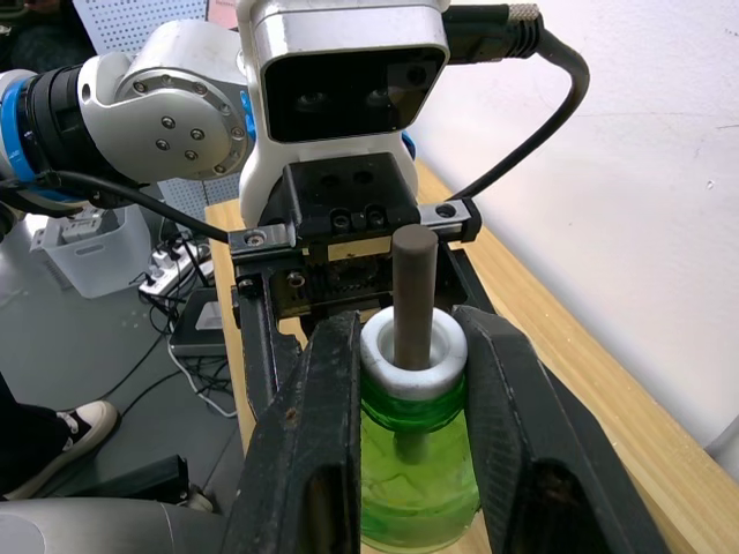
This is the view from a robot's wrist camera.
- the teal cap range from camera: Not in view.
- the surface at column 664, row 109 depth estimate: 27.7 centimeters.
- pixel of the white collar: column 446, row 372
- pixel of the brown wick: column 412, row 290
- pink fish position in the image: No pink fish in view.
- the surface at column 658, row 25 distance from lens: 26.5 centimeters.
